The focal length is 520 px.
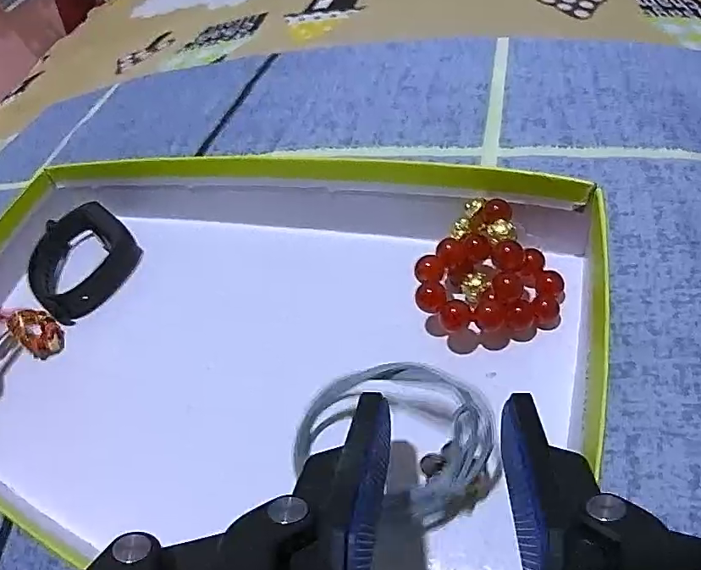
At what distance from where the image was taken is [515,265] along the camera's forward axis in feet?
0.499

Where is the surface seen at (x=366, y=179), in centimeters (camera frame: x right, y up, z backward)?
(0.5, 3.8, -18.6)

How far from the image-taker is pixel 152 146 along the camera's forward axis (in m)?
0.298

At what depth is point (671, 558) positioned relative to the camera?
0.058 m

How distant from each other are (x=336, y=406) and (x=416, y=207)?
0.249 ft

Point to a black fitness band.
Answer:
(80, 262)

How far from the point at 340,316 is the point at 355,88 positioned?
15.8 centimetres

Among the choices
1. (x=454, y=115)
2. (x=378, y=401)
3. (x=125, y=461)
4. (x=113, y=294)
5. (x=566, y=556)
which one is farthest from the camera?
(x=454, y=115)

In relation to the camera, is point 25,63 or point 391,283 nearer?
point 391,283

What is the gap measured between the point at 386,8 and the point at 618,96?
0.409 m

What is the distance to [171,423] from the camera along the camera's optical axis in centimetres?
16.7

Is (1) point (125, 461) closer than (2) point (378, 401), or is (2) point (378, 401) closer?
(2) point (378, 401)

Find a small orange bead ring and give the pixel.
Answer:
[35, 332]

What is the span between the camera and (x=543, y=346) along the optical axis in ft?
0.498

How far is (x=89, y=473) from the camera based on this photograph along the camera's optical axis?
0.527ft

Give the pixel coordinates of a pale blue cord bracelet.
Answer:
(404,432)

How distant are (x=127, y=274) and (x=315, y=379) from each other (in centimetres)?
10.9

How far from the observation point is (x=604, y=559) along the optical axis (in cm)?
6.6

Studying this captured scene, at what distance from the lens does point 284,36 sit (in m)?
0.543

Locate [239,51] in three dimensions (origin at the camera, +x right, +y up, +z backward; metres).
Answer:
(-0.134, 0.259, -0.538)
